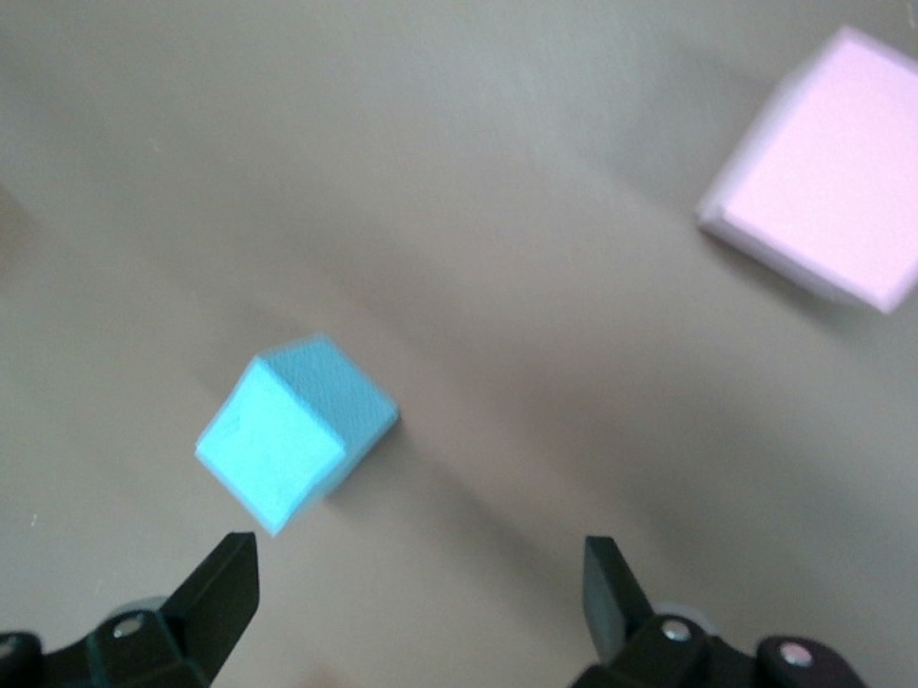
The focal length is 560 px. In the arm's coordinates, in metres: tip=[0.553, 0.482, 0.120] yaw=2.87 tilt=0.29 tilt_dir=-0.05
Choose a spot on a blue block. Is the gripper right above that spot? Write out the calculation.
Blue block: at (301, 419)
Going straight down, the gripper lands at: (509, 417)
Gap right in the image ≈ -0.084 m
Gap up in the image ≈ 0.011 m
Image right, in the arm's axes = (cos(yaw), sin(yaw)) = (cos(2.87), sin(2.87)) = (-0.963, 0.268)
Image up, in the arm's axes = (-sin(yaw), cos(yaw)) = (-0.268, -0.963)
Move = gap right × image right + gap up × image up = -0.084 × (-0.963, 0.268) + 0.011 × (-0.268, -0.963) = (0.078, -0.033) m
Goal = tip + move = (0.553, 0.482) + (0.078, -0.033) = (0.631, 0.449) m
Distance to move = √(0.078² + (-0.033)²) = 0.085 m
Lined up (within 0.02 m)? 0.085 ≥ 0.02, so no
